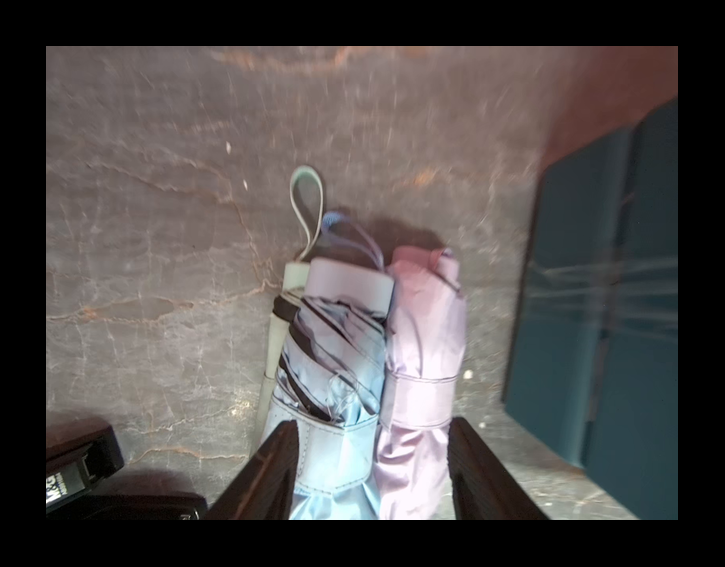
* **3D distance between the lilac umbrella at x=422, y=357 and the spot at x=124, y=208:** 23.6 cm
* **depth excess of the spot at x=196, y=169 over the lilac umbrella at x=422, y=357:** 4.4 cm
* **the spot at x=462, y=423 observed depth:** 8.7 cm
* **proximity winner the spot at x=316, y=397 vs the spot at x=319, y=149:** the spot at x=316, y=397
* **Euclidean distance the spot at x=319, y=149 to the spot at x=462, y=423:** 20.4 cm
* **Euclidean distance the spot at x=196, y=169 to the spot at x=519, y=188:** 26.7 cm
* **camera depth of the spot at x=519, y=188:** 23.0 cm
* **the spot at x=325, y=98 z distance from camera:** 21.5 cm
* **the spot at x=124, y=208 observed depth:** 20.3 cm
